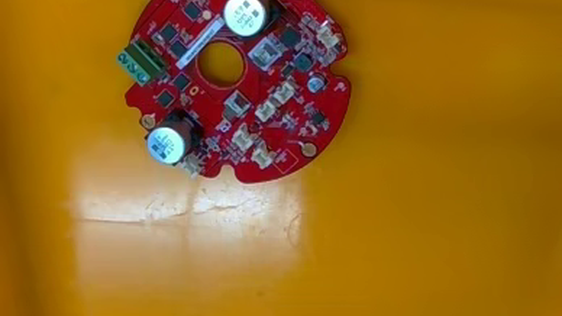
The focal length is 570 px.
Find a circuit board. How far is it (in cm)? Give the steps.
Pixel: (288, 100)
Opposite edges: (133, 79), (349, 93)
Span in pixels = sqrt((349 - 133)**2 + (93 - 79)**2) = 216 px
Real span ~ 8.5 cm
Depth = focal length * real span / span in pixels = 570 * 8.5 / 216 = 22.4 cm
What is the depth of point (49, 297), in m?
0.297
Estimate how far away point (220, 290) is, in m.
0.291
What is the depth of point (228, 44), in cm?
22.9
